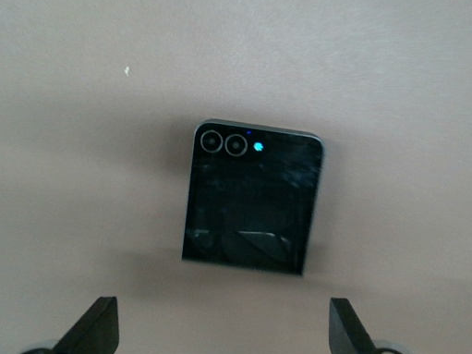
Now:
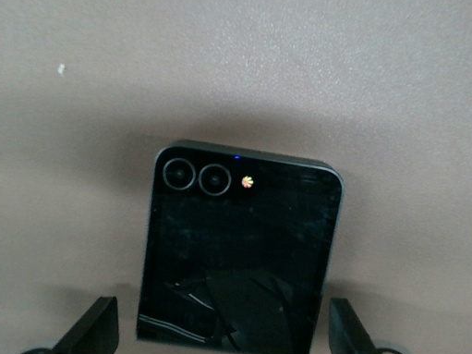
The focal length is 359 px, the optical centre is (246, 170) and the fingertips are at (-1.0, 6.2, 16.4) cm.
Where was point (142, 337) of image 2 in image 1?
[185, 257]
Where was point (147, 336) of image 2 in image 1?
[189, 256]
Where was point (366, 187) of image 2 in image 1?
[342, 155]
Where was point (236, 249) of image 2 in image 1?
[251, 193]
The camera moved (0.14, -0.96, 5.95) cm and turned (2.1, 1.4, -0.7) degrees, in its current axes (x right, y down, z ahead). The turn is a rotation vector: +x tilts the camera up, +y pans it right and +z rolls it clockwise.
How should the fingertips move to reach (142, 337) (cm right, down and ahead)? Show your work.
Match in image 1: (185, 257)
Lens distortion: small
Corrected for the turn = (185, 257) rotated by (-2.1, -1.4, 0.7) degrees = (174, 271)
Disparity in y = 271 - 337 = -66 px
Pixels from centre = 271 - 170 = 101 px
Depth = (focal length * move down - pixels from centre * move ahead) / disparity = (359 * (-0.96) - 101 * 5.95) / (-66) = (-344.64 - 600.95) / (-66) = -945.59 / (-66) = 14.3 cm
Right of the camera = (x - centre x) * depth / focal length = (142 - 246) * 14.3 / 359 = -4.1 cm
Down from the camera = (y - centre y) * depth / focal length = (337 - 170) * 14.3 / 359 = 6.7 cm
From the fingertips = (right, down, depth) - fingertips = (-4.1, 6.7, 14.3) - (-1.0, 6.2, 16.4) = (-3.1, 0.5, -2.1) cm
Between the fingers? maybe
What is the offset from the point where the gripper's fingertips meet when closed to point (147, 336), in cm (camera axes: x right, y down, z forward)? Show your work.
Match in image 1: (189, 256)
Lens distortion: small
Corrected for the turn = (189, 256) rotated by (-2.1, -1.4, 0.7) degrees = (178, 270)
Disparity in y = 270 - 336 = -66 px
Pixels from centre = 270 - 170 = 100 px
Depth = (focal length * move down - pixels from centre * move ahead) / disparity = (359 * (-0.96) - 100 * 5.95) / (-66) = (-344.64 - 595) / (-66) = -939.64 / (-66) = 14.2 cm
Right of the camera = (x - centre x) * depth / focal length = (147 - 246) * 14.2 / 359 = -3.9 cm
Down from the camera = (y - centre y) * depth / focal length = (336 - 170) * 14.2 / 359 = 6.6 cm
From the fingertips = (right, down, depth) - fingertips = (-3.9, 6.6, 14.2) - (-1.0, 6.2, 16.4) = (-2.9, 0.4, -2.2) cm
Between the fingers? maybe
